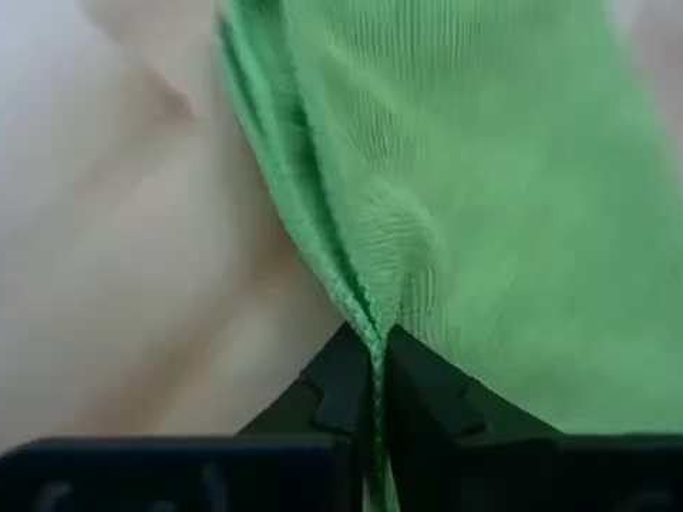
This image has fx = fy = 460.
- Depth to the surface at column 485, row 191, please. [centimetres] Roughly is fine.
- 14cm.
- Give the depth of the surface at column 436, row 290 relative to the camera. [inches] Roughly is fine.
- 5in.
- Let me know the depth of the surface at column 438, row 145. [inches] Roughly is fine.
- 5in.
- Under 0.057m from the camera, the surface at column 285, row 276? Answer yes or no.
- No.
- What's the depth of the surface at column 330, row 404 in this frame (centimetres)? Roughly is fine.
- 7cm.
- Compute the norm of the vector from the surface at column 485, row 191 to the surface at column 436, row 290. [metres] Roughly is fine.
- 0.04m.
